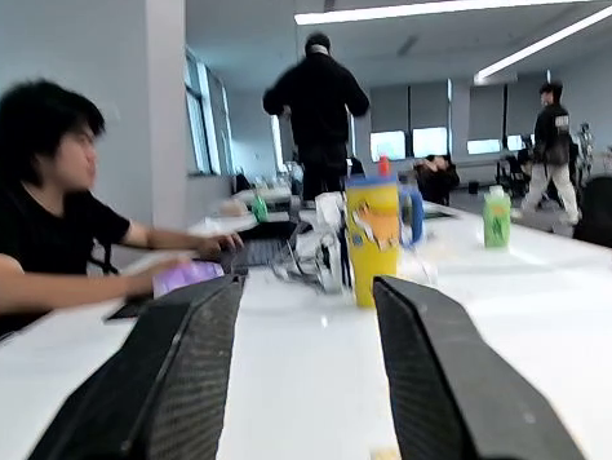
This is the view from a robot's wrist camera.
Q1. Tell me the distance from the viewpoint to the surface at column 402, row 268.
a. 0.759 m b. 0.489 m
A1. a.

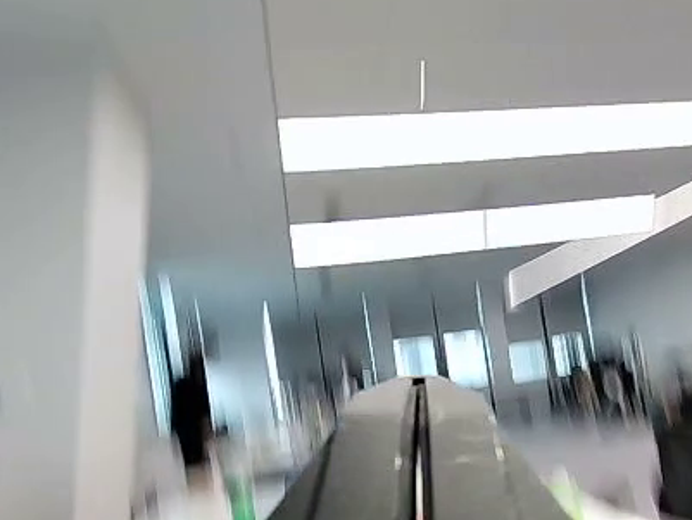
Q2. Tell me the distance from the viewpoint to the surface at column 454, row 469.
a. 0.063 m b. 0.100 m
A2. a.

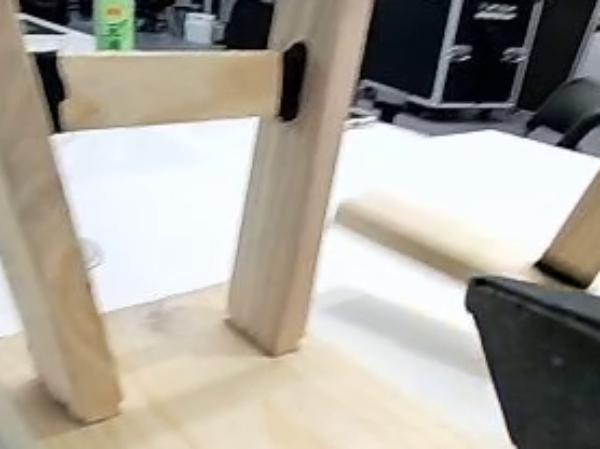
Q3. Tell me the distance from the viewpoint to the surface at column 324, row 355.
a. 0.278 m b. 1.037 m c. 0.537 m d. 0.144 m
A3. a.

